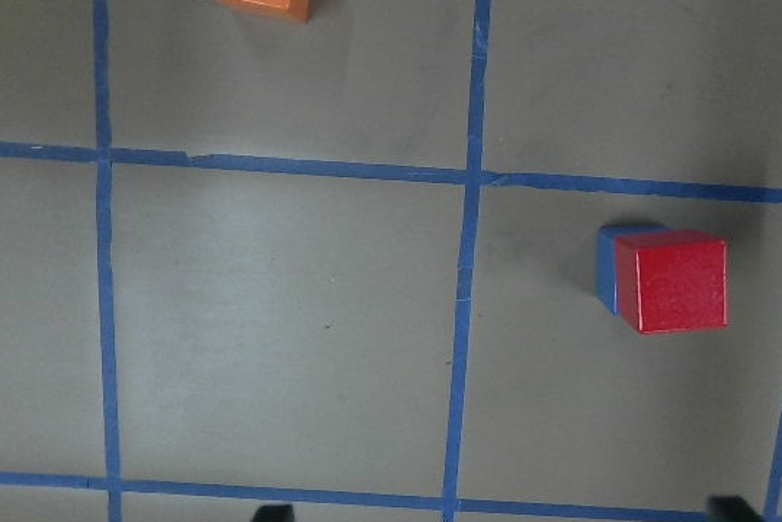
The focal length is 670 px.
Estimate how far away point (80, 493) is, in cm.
49.2
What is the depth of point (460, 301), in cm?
46.7
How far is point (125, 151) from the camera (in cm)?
44.5
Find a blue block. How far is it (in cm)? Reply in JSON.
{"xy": [606, 287], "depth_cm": 43.4}
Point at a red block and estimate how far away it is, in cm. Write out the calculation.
Position in the image: (670, 272)
Edges: (617, 282), (726, 280)
Apparent size = sqrt((726 - 617)**2 + (282 - 280)**2) = 109 px
True size ~ 6.1 cm
Depth = focal length * true size / apparent size = 670 * 6.1 / 109 = 37.5 cm
